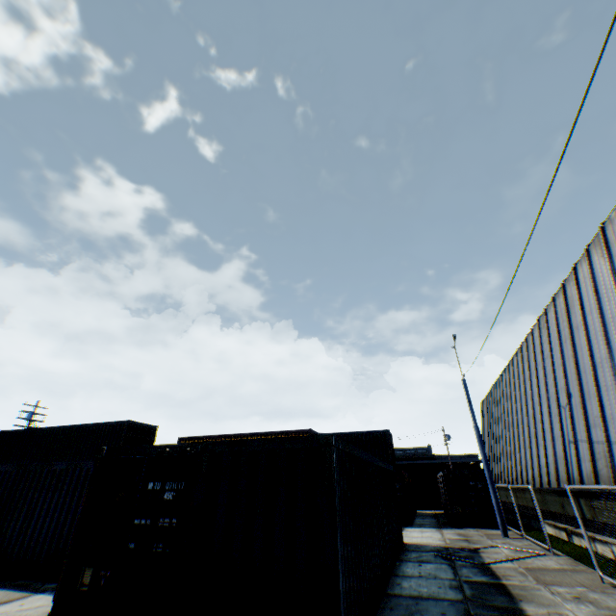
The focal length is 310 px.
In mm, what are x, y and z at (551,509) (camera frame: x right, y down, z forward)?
(13599, 11283, 17234)

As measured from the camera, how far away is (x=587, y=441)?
12.9 metres

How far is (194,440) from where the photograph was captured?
86.6 feet

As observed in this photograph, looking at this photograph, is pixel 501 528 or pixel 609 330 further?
pixel 501 528

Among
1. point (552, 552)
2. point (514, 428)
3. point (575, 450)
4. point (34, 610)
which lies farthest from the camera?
point (514, 428)

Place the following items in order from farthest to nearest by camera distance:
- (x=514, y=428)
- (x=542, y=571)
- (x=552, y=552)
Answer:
1. (x=514, y=428)
2. (x=552, y=552)
3. (x=542, y=571)

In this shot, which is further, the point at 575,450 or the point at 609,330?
the point at 575,450

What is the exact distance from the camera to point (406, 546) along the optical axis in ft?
42.4

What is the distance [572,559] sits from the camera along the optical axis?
10.4 meters

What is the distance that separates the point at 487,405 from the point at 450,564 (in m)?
30.8

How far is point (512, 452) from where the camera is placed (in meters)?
24.6

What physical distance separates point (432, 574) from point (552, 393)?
1318 cm

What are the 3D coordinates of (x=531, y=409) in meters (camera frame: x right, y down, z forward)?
(14.54, 6.60, 20.02)

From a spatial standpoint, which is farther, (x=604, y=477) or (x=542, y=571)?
(x=604, y=477)

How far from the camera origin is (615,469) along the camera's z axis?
11125 mm

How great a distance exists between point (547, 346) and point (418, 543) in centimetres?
1308

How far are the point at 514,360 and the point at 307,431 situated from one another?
58.1 feet

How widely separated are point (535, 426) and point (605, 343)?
10240 mm

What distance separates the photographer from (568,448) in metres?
14.9

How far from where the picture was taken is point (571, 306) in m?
15.2

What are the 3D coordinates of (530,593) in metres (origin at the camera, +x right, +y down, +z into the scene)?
(5.25, 6.72, 7.25)

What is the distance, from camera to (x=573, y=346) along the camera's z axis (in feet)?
48.2

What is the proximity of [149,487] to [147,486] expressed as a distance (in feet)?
0.18
